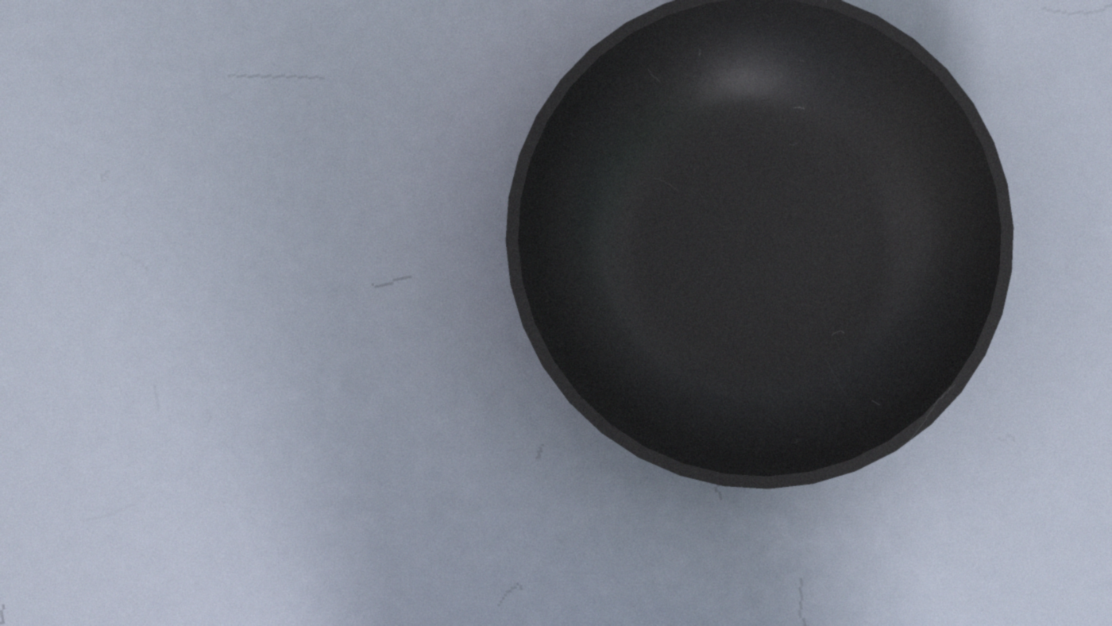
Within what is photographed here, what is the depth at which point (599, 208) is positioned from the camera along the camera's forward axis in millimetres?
527

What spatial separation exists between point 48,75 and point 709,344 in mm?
183

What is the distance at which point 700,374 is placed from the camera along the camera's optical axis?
52.5cm

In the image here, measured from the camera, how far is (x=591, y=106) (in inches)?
20.38

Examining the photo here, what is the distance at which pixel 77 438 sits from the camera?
530 millimetres

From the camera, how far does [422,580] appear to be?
20.67 inches

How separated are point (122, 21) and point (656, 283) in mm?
153

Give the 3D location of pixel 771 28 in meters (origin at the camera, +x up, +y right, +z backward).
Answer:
(0.070, 0.053, -0.518)

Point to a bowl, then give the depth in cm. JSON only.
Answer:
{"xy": [759, 239], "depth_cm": 52.9}

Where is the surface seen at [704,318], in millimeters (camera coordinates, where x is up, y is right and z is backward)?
(-1, 37, -527)

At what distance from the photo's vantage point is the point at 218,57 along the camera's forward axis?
54.0 cm

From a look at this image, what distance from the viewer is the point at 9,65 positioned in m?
0.54

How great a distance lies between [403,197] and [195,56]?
65 mm

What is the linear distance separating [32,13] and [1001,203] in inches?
9.84

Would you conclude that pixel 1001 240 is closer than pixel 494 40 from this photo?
Yes

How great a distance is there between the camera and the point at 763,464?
0.50 metres
